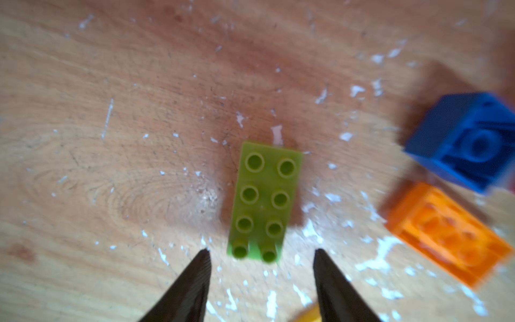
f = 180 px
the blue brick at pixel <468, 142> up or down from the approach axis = up
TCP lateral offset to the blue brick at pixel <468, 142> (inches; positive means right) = 3.6
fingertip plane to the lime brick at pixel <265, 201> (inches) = 0.4
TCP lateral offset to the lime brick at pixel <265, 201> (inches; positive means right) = 0.1
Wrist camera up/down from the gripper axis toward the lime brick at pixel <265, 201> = up
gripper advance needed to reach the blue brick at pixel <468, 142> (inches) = 0.4
